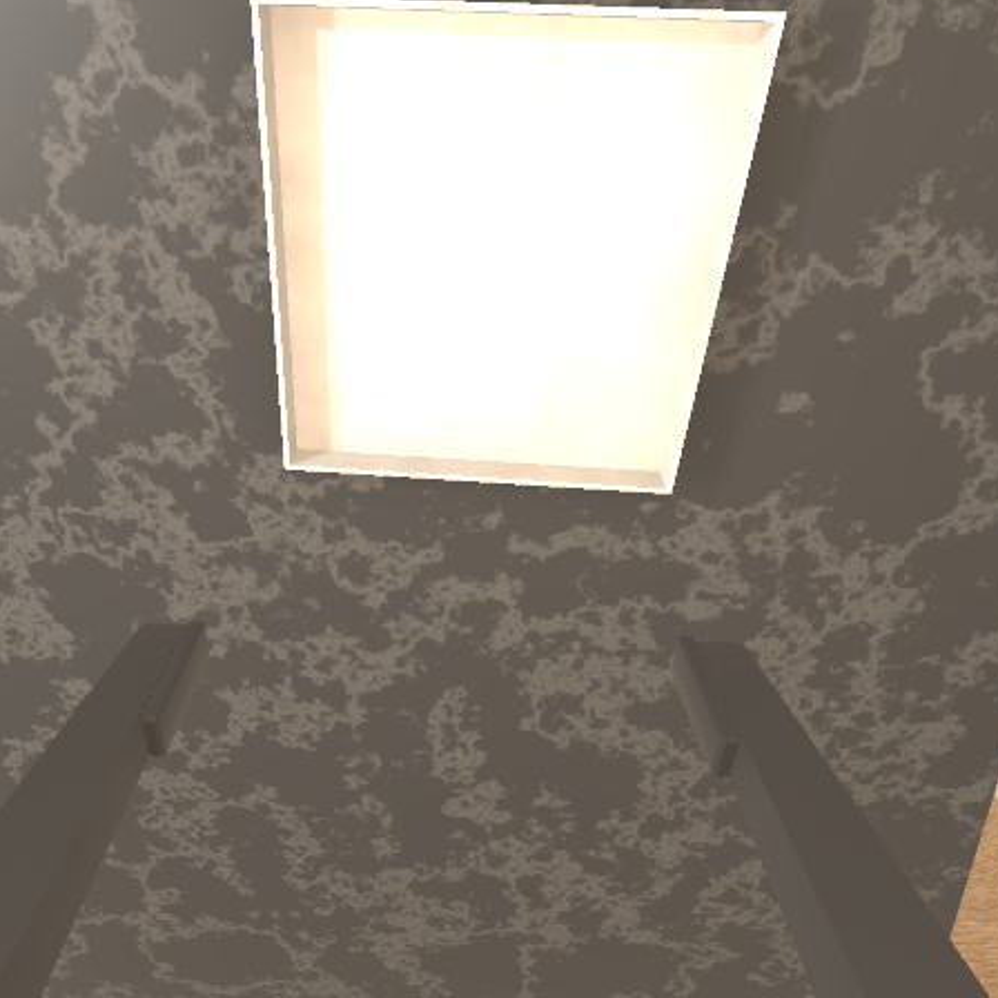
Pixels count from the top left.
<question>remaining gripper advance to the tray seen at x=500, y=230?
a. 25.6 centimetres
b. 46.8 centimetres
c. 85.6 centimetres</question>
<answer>a</answer>
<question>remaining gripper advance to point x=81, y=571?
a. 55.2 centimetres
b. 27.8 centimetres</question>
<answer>b</answer>
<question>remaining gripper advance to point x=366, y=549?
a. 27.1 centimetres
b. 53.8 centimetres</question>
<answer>a</answer>
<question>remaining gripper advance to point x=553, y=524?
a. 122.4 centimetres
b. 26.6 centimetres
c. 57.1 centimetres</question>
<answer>b</answer>
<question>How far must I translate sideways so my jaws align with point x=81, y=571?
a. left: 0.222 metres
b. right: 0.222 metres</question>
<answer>a</answer>
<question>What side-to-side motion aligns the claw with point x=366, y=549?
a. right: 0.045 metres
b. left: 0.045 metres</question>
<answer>b</answer>
